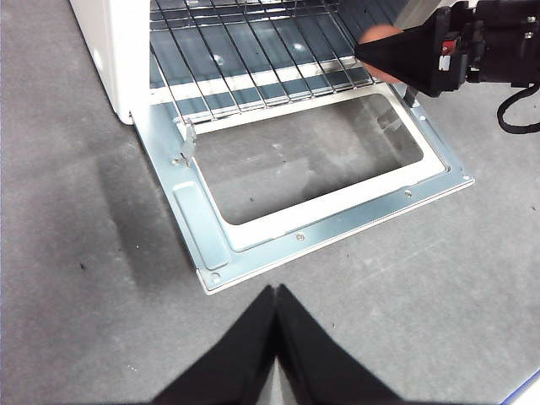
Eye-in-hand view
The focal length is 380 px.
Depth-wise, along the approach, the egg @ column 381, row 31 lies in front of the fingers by 0.296 metres.
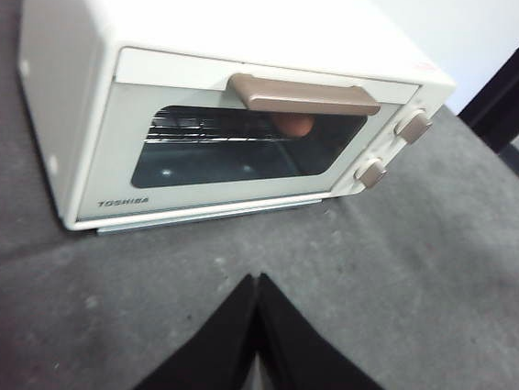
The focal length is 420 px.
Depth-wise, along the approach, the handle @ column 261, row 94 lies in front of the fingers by 0.167 metres.
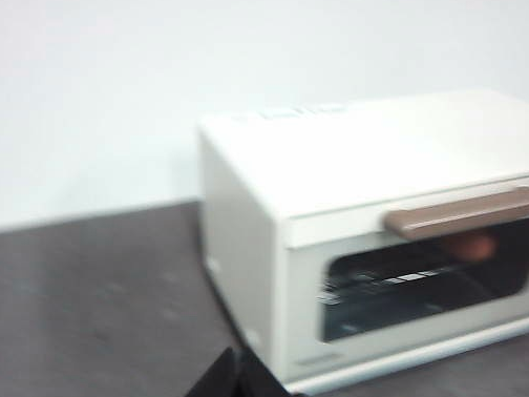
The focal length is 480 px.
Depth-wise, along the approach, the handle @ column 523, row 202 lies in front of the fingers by 0.234 metres.
